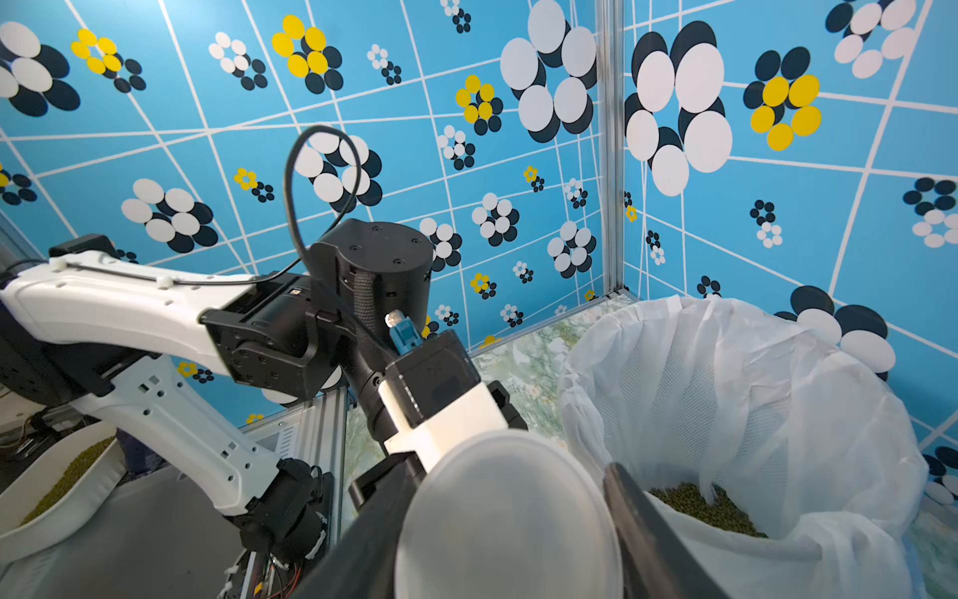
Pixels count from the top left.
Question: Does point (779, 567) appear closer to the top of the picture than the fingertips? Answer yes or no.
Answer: No

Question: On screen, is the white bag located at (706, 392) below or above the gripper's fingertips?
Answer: Above

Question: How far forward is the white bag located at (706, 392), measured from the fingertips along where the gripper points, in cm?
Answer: 23.8 cm

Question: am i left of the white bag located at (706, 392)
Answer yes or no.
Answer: Yes

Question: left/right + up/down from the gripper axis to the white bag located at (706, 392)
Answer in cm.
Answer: Right by 23.8 cm; down by 18.0 cm

